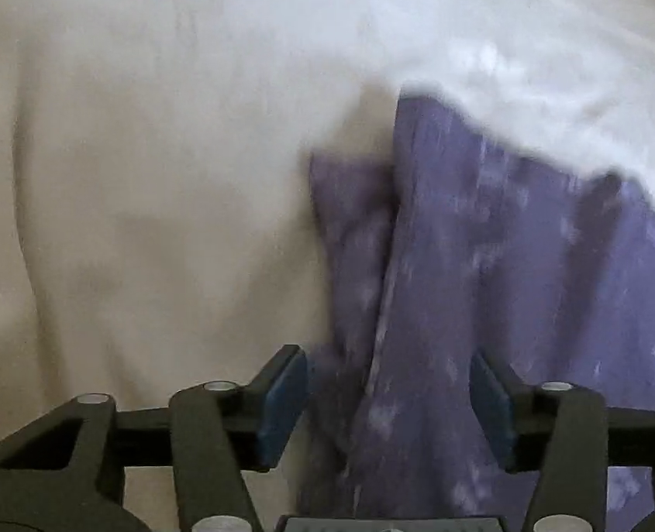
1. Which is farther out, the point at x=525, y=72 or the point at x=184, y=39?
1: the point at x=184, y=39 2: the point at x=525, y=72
2
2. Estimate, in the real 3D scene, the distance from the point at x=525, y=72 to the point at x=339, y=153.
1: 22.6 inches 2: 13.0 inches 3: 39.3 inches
2
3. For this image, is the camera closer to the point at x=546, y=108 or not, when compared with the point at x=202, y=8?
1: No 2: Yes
1
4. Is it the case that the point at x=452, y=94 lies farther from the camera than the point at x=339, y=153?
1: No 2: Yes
2
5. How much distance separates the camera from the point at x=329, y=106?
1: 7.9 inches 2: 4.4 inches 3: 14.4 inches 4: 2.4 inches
3
